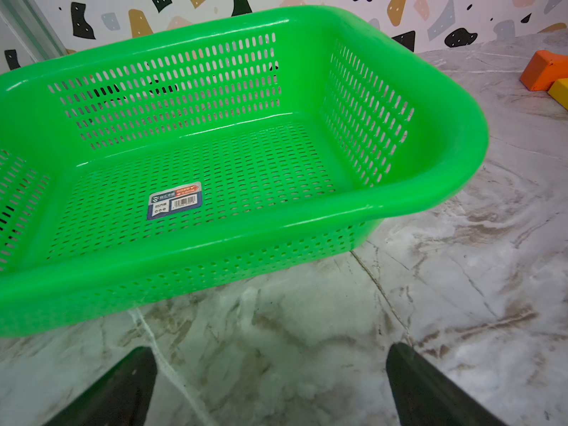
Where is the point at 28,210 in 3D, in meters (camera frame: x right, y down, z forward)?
(-0.246, -0.002, 0.217)

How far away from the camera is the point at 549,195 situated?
20.8 cm

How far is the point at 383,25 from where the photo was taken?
0.379 meters

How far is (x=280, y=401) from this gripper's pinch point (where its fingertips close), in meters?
0.064

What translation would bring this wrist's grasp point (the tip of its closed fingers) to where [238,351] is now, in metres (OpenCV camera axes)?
(-0.025, 0.031, 0.057)

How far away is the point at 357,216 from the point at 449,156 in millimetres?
53

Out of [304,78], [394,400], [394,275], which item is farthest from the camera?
[304,78]

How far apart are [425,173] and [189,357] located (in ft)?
0.558

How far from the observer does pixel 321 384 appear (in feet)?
0.455

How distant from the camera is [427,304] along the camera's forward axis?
16.2 cm

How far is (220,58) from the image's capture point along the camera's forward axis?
0.252 m

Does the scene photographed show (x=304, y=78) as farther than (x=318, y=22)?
Yes

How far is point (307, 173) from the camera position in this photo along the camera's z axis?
9.47 inches

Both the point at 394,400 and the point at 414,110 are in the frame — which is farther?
the point at 414,110

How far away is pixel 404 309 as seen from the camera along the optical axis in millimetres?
161

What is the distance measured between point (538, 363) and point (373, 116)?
17.3cm

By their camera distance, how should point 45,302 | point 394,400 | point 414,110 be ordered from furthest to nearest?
point 414,110 → point 45,302 → point 394,400

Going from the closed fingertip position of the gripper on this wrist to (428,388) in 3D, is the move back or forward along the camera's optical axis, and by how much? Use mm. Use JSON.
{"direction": "back", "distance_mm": 21}

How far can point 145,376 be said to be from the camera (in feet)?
0.270

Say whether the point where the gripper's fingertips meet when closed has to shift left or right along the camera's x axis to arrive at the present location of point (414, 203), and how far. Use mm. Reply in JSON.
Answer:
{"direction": "right", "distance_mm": 63}

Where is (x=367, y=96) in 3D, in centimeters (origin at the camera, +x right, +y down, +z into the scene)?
(6.5, -8.5, 19.2)

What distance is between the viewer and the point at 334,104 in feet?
0.810

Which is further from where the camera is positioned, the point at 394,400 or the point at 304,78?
the point at 304,78

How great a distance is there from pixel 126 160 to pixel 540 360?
39.0 cm

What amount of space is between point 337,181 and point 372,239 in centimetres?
6.3

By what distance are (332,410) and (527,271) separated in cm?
16.0

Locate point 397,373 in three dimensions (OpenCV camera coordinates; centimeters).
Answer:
(4.2, 5.6, 8.9)
